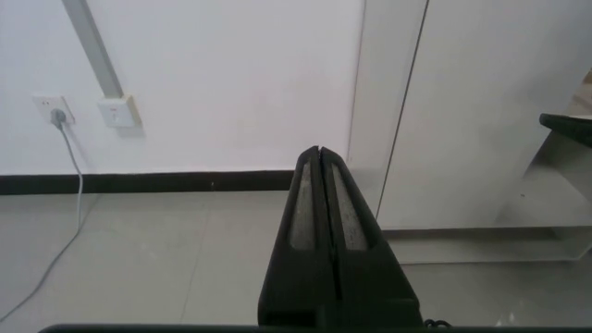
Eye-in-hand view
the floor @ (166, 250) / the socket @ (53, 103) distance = 474 mm
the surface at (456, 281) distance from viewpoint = 746 mm
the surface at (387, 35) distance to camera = 507 mm
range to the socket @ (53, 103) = 752 mm
